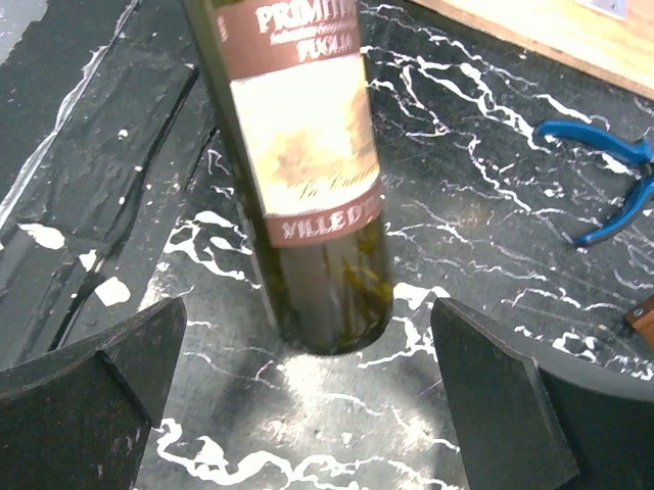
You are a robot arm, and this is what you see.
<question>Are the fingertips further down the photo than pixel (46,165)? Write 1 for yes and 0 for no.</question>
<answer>1.</answer>
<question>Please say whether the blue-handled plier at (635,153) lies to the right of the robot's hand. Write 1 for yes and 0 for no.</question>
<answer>1</answer>
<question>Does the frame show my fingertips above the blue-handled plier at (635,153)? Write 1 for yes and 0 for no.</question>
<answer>0.</answer>
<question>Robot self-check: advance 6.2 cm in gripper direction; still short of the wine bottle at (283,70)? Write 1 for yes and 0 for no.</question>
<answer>1</answer>
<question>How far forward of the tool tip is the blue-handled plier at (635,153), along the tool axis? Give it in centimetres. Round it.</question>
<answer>It's 24 cm.</answer>
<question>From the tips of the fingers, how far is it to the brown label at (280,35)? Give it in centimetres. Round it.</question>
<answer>Distance is 10 cm.</answer>
